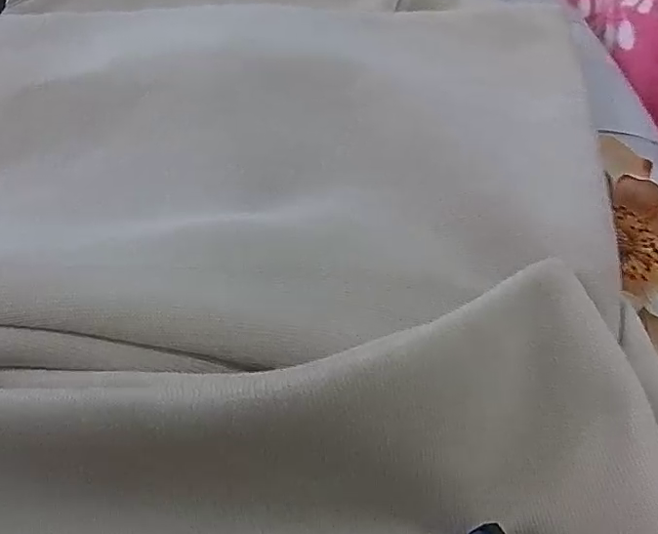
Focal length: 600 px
the spot at (610, 312) camera range: 138 mm.
greater camera distance (the spot at (48, 231), the spot at (281, 510)): The spot at (48, 231).
camera range to the spot at (223, 357): 113 mm.
real distance the spot at (223, 357) to the spot at (329, 355): 20 mm.
the spot at (343, 209) distance to camera: 148 mm.
Distance (the spot at (48, 231), the spot at (365, 289)): 74 mm.
estimated depth of the spot at (365, 289): 130 mm.
